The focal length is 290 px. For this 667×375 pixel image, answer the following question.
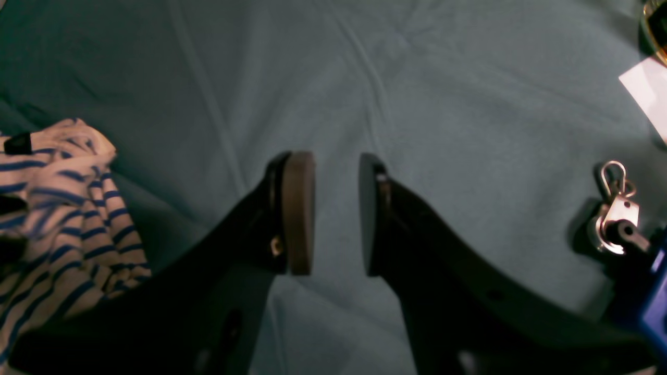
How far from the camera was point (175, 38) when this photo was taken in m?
0.286

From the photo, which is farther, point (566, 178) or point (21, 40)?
point (21, 40)

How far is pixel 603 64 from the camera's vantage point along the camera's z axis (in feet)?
0.826

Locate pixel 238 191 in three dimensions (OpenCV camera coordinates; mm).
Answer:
(-85, 3, 254)

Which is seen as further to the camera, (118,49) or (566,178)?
(118,49)

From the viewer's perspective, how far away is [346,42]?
0.894 feet

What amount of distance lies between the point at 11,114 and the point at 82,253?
0.193 m

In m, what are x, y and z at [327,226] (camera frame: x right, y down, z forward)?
(-0.006, 0.033, 0.243)

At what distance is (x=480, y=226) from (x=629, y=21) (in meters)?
0.243

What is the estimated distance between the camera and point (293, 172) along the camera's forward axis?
0.087 m

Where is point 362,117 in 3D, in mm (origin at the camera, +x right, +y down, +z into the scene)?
(25, -64, 258)

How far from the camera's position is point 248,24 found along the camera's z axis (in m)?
0.284

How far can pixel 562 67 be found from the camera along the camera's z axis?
0.831ft

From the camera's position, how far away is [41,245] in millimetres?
210

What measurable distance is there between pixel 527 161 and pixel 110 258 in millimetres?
344

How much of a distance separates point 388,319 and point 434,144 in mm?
151

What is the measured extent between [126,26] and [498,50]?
368 millimetres

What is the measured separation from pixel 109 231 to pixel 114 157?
7.5cm

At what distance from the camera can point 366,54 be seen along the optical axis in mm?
269

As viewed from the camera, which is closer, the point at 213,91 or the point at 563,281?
the point at 563,281

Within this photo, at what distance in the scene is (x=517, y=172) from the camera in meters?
0.239
